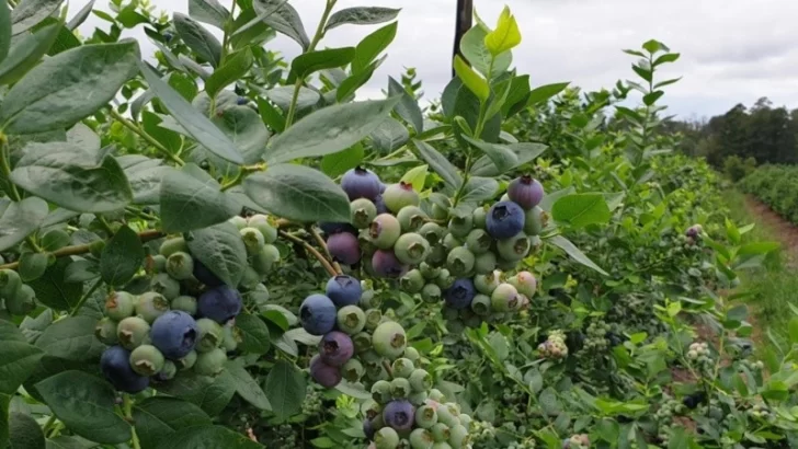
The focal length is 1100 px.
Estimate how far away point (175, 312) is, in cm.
35.1
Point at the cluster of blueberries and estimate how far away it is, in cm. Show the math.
Pixel: (181, 313)
Endpoints: (106, 377), (275, 230)
Span in the image = √((275 − 106)² + (377 − 230)²) = 224 px
True span ≈ 7.2 cm
Distance from the camera = focal length × true span / span in the image = 1100 × 7.2 / 224 = 35.4 cm
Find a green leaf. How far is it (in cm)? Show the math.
Pixel: (329, 130)
Endpoints: (265, 156), (398, 101)
Span in the image = √((398 − 265)² + (156 − 101)²) = 144 px
True span ≈ 4.5 cm
Distance from the camera = focal length × true span / span in the image = 1100 × 4.5 / 144 = 34.4 cm
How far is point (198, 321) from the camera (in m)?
0.36
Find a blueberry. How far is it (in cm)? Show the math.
Pixel: (122, 370)
Endpoints: (104, 350), (139, 391)
Span in the image = √((139 − 104)² + (391 − 350)²) = 54 px
True span ≈ 1.7 cm
Distance from the camera = focal length × true span / span in the image = 1100 × 1.7 / 54 = 34.6 cm
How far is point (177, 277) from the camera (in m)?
0.36
